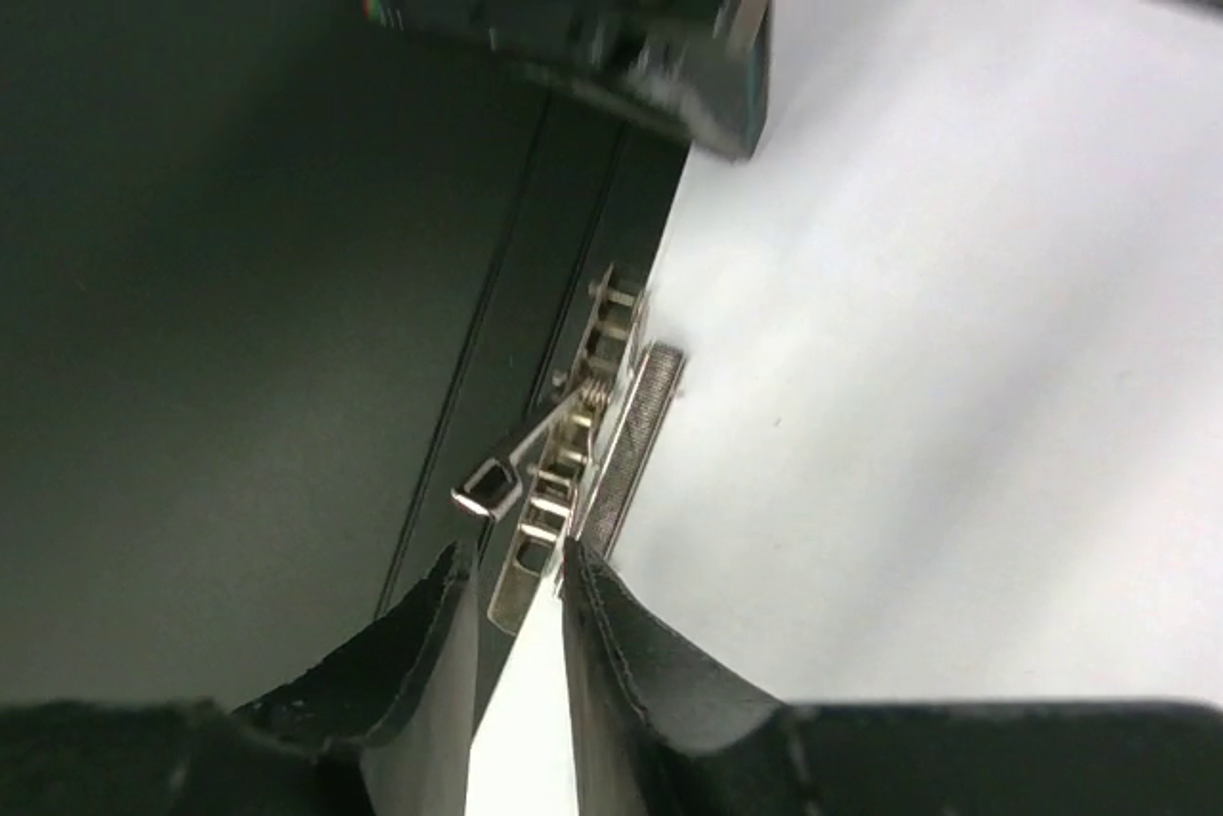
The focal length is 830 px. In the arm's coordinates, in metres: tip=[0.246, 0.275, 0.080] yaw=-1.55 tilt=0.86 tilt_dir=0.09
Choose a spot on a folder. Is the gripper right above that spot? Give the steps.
Folder: pixel (104, 287)
Going straight down, the gripper lands at: (542, 519)
Error right in the image ≈ -0.120 m
Error up in the image ≈ 0.063 m
Image right, in the arm's axes = (cos(yaw), sin(yaw)) = (cos(-1.55), sin(-1.55)) = (0.021, -1.000)
Image up, in the arm's axes = (-sin(yaw), cos(yaw)) = (1.000, 0.021)
Move = error right × image right + error up × image up = -0.120 × (0.021, -1.000) + 0.063 × (1.000, 0.021) = (0.060, 0.121) m
New position = tip + move = (0.246, 0.275) + (0.060, 0.121) = (0.306, 0.396) m
Length of the move = √(0.060² + 0.121²) = 0.135 m
Lined up (within 0.02 m)? 0.135 ≥ 0.02, so no
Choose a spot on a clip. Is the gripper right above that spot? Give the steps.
Clip: pixel (572, 450)
Going straight down, the gripper lands at: (542, 519)
Error right in the image ≈ 0.008 m
Error up in the image ≈ 0.018 m
Image right, in the arm's axes = (cos(yaw), sin(yaw)) = (cos(-1.55), sin(-1.55)) = (0.021, -1.000)
Image up, in the arm's axes = (-sin(yaw), cos(yaw)) = (1.000, 0.021)
Move = error right × image right + error up × image up = 0.008 × (0.021, -1.000) + 0.018 × (1.000, 0.021) = (0.018, -0.008) m
New position = tip + move = (0.246, 0.275) + (0.018, -0.008) = (0.264, 0.267) m
Length of the move = √(0.018² + (-0.008)²) = 0.01970 m
Lined up (within 0.02 m)? 0.01970 < 0.02, so yes
